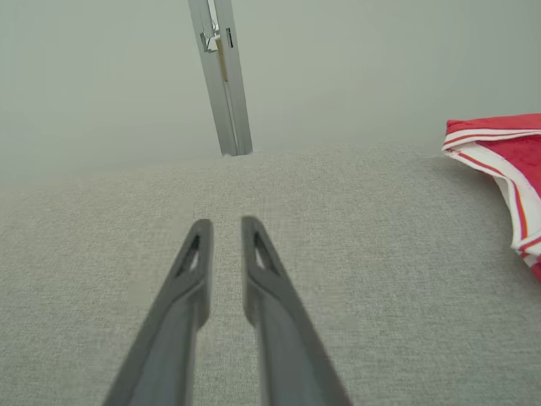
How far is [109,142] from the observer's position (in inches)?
30.65

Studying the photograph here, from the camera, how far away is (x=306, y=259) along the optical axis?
270 mm

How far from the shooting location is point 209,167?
447 mm

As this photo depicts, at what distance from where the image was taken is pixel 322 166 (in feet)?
1.33

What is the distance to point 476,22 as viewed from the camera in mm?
645

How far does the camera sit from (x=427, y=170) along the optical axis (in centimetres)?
37.1

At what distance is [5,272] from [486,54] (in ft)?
2.73

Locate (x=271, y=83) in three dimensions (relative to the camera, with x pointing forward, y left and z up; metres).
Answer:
(0.706, 0.000, 0.249)

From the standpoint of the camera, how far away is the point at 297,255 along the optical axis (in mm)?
275

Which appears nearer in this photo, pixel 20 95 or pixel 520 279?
pixel 520 279

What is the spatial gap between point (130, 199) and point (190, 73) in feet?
1.34

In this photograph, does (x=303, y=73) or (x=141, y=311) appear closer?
(x=141, y=311)

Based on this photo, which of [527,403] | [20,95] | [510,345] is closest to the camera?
[527,403]

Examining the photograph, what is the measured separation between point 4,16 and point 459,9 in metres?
0.90

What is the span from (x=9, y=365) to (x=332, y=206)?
0.29m

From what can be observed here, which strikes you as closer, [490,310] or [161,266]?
[490,310]

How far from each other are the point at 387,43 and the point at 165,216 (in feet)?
1.82

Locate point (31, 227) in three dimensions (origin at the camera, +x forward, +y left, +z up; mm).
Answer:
(359, 283, -29)

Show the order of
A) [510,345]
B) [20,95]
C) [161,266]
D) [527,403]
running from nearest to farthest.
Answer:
1. [527,403]
2. [510,345]
3. [161,266]
4. [20,95]

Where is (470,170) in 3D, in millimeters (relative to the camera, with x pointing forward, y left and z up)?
(362, -194, 32)

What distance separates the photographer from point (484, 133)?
0.33 metres

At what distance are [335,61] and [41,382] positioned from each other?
68.4cm

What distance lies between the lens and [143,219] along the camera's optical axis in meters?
0.34
